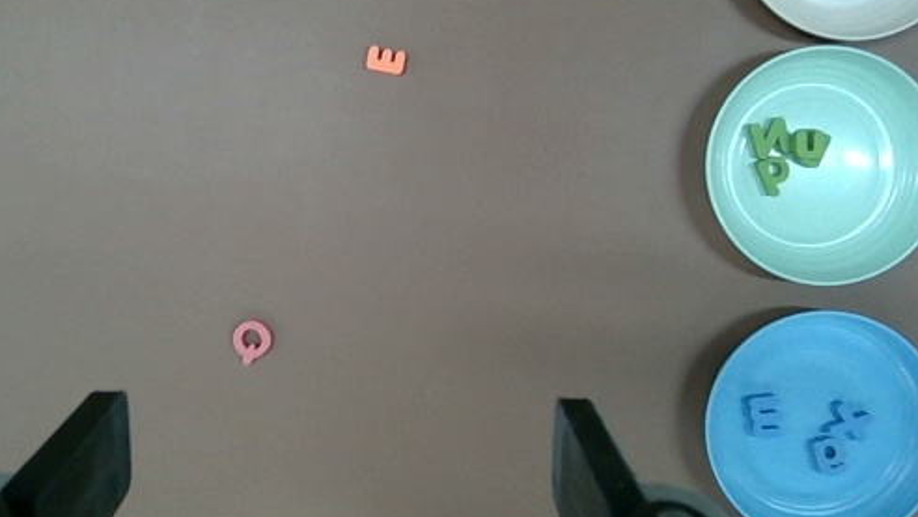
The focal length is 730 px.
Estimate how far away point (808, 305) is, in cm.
61.9
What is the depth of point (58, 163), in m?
0.64
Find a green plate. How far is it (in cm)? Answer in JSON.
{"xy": [853, 211], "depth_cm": 61.2}
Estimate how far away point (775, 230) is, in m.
0.61
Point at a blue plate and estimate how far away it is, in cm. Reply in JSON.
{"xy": [827, 426], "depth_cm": 61.1}
